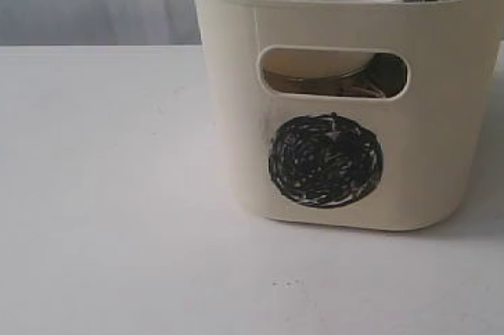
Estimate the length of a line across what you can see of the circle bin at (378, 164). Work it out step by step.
Actual span ≈ 15.1 cm
Edges: (213, 98), (486, 98)
Span in the image = 486 - 213 = 273 px
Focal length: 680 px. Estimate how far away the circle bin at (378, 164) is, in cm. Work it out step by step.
Depth = focal length × actual span / span in the image = 680 × 15.1 / 273 = 37.6 cm
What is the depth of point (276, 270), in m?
0.40
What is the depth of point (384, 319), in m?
0.36
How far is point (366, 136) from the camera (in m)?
0.37
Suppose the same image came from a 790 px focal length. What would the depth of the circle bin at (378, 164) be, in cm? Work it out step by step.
Depth = focal length × actual span / span in the image = 790 × 15.1 / 273 = 43.7 cm
